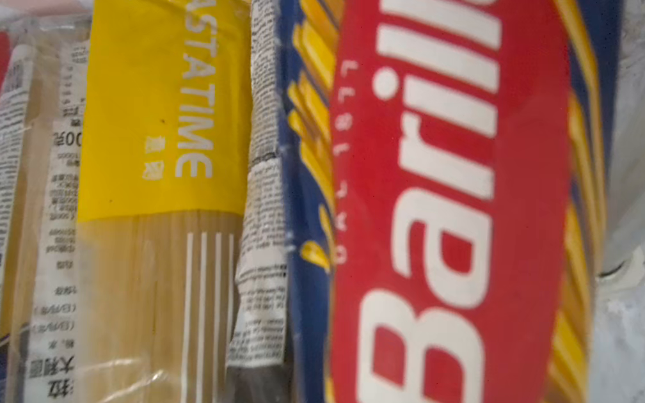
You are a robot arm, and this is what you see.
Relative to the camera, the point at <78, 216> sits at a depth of 22.3 centimetres.
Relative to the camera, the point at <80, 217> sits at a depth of 22.2 centimetres.
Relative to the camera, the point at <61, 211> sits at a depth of 24.5 centimetres.
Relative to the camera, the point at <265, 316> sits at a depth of 17.4 centimetres.
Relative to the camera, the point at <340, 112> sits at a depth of 5.6 centimetres.
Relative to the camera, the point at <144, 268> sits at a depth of 20.3 centimetres.
